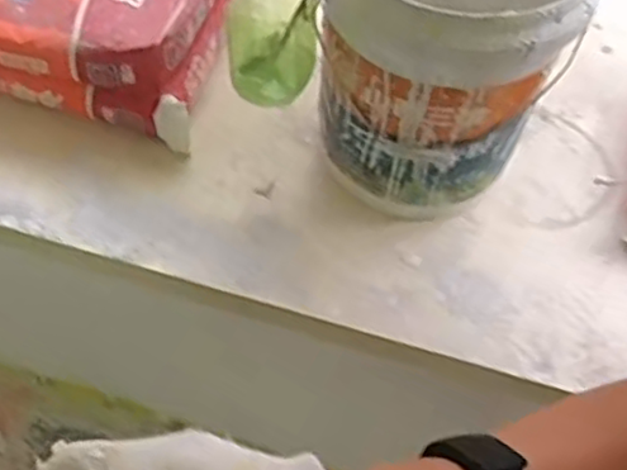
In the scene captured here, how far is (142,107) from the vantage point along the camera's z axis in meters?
1.04

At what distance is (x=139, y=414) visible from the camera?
1.53 meters

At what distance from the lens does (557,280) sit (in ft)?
3.33

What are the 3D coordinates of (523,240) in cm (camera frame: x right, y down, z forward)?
(27.2, 0.5, 104.5)

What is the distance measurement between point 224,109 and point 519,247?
43.8 cm

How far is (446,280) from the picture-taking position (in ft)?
3.29

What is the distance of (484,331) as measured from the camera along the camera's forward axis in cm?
95.2

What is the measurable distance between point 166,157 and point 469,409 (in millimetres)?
516

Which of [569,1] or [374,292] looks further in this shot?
[374,292]

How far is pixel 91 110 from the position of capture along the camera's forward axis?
106.4cm

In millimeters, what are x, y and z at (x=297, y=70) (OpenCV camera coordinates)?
(-20, -197, 945)

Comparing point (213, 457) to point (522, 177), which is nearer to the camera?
point (213, 457)

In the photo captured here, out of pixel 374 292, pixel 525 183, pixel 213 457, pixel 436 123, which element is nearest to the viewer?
pixel 213 457

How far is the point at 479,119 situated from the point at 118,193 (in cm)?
47.9

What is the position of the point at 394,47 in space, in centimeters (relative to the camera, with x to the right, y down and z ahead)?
(8.1, -18.8, 79.1)

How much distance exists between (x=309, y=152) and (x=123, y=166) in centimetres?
25.7

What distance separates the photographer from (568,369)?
0.94 meters

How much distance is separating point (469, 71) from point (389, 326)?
318 mm

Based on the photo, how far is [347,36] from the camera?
0.83 meters

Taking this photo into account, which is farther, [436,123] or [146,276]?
[146,276]

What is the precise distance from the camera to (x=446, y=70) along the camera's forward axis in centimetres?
79.9

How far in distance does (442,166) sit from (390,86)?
0.13 m

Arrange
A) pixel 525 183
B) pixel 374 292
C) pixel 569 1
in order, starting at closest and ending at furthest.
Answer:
pixel 569 1, pixel 374 292, pixel 525 183
